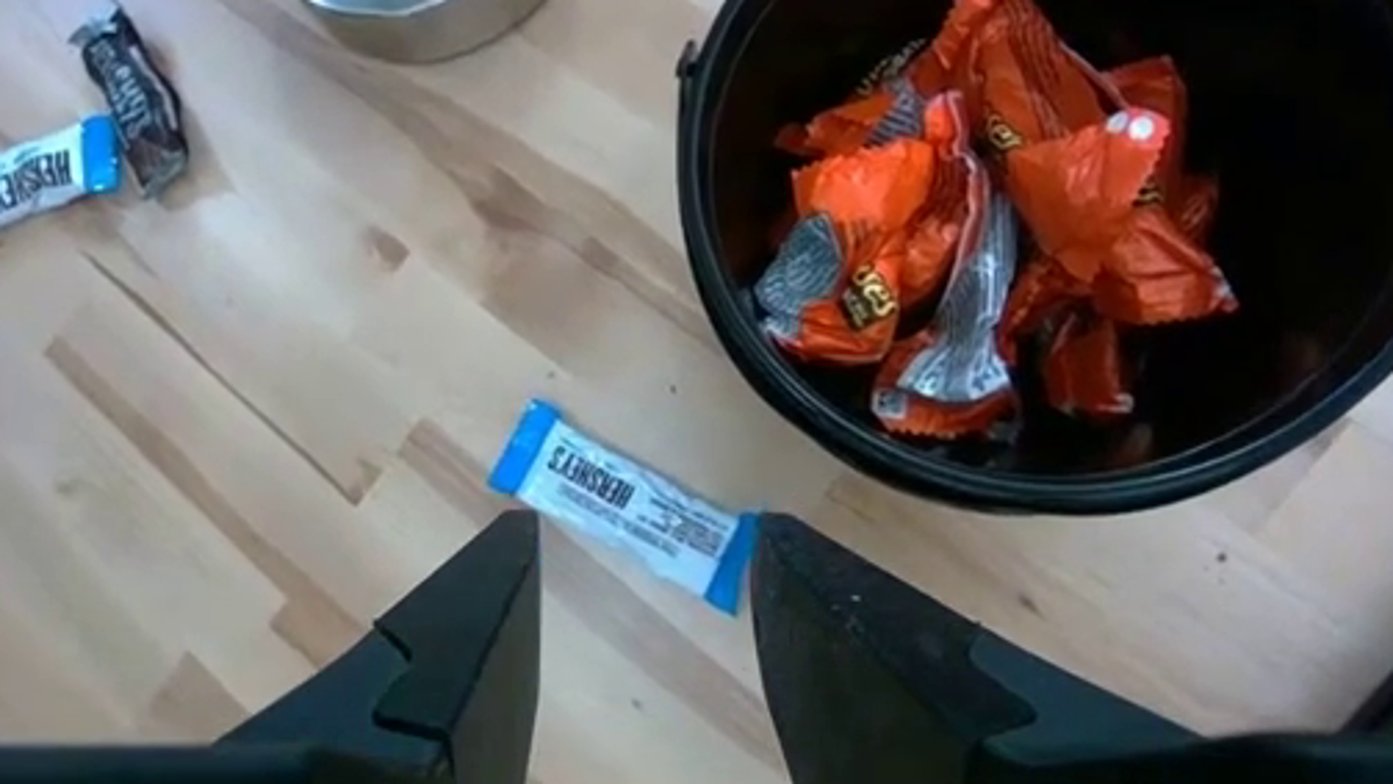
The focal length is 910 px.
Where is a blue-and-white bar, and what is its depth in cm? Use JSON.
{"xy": [621, 505], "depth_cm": 29.5}
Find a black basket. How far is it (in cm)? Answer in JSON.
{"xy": [1031, 195], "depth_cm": 21.7}
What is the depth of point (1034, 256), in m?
0.23
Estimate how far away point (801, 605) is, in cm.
8.7
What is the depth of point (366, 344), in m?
0.34
